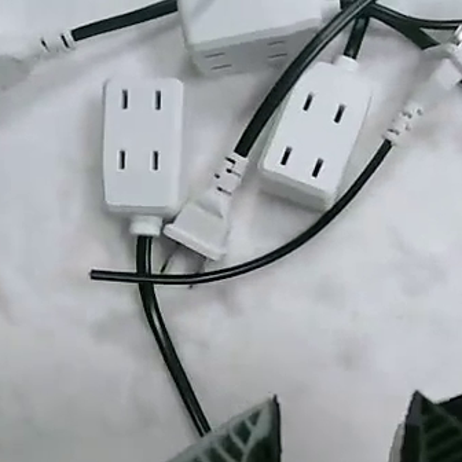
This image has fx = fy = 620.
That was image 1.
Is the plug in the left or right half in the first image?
right
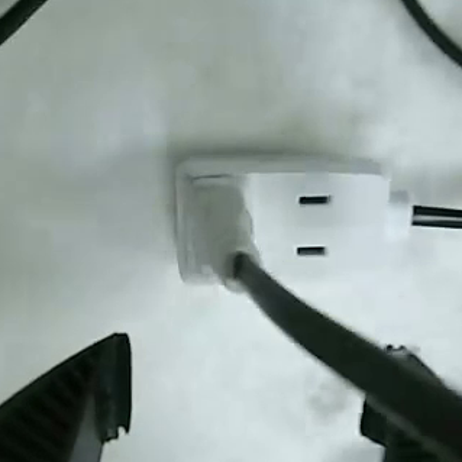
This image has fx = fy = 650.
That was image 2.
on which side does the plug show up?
right
